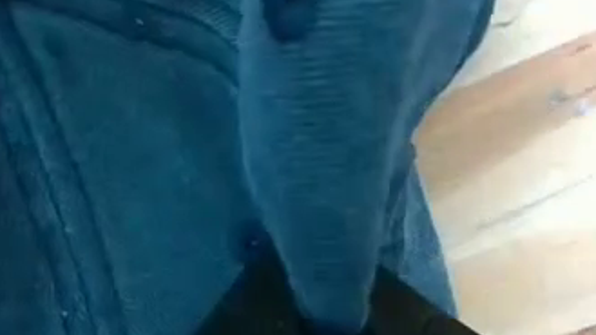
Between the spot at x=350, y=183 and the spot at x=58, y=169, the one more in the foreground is the spot at x=350, y=183.
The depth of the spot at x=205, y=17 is 116 mm.
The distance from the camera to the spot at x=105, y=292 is 127 mm.
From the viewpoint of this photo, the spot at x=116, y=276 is 127 mm away.
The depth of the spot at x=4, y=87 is 117 mm.
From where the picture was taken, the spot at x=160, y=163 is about 123 mm away.
